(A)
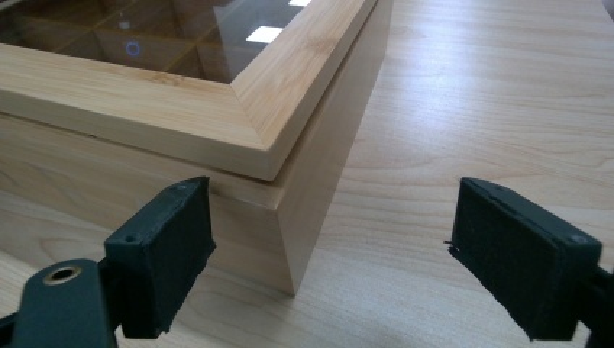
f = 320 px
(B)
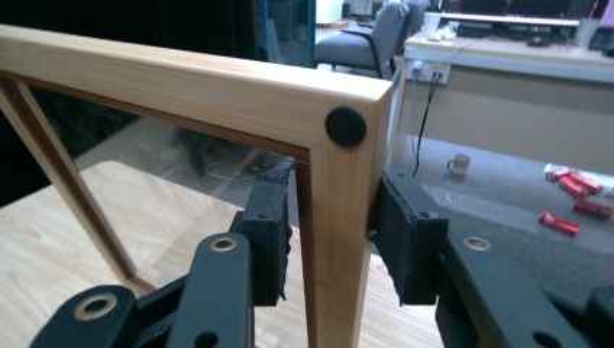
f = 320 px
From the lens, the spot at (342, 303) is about 113mm away.
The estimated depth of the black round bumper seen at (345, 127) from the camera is 74mm.
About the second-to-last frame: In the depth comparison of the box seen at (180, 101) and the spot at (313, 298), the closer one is the box seen at (180, 101).
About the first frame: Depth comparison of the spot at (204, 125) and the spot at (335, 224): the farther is the spot at (335, 224).
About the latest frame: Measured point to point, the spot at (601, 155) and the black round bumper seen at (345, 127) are 1580mm apart.
